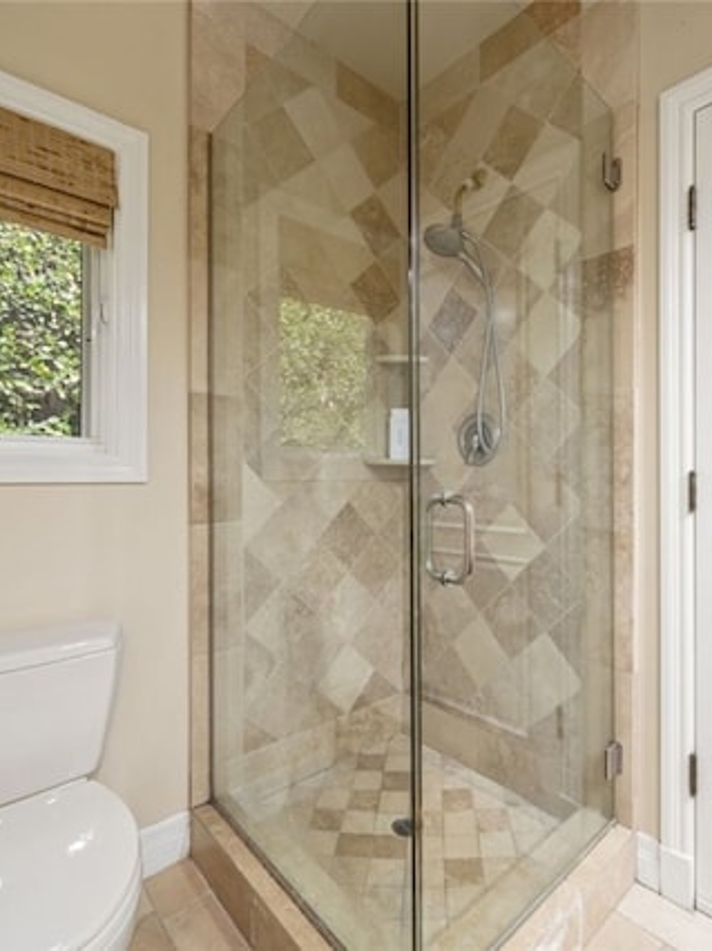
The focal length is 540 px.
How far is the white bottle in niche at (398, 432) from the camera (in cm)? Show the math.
Edges: (399, 407), (398, 463)
True size ≈ 15.3 cm
Size in pixels = √((399 − 398)² + (463 − 407)²) = 56 px
Distance = focal length × true size / size in pixels = 540 × 15.3 / 56 = 147.5 cm
